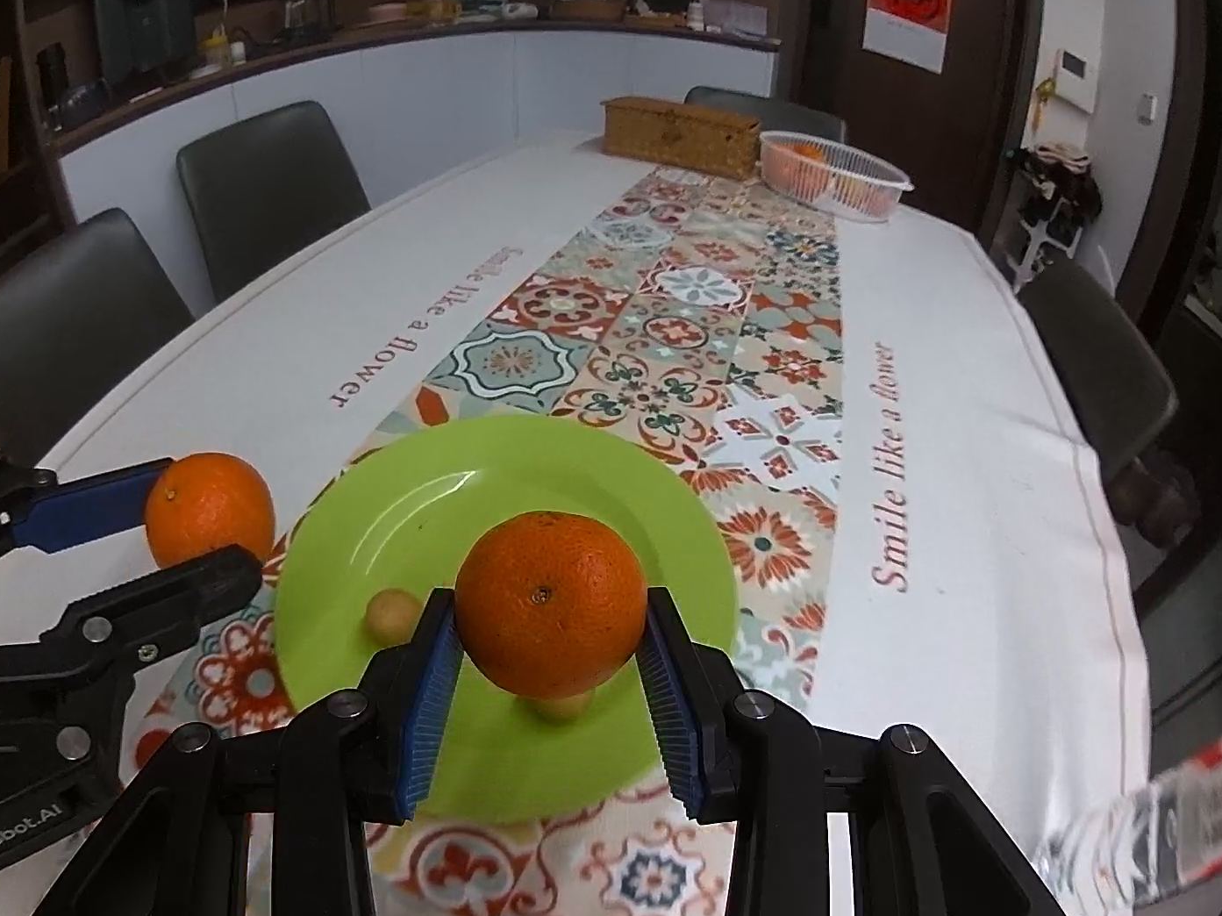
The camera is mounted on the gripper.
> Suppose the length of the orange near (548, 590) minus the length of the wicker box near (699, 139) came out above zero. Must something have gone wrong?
yes
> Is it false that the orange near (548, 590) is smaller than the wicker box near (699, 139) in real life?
no
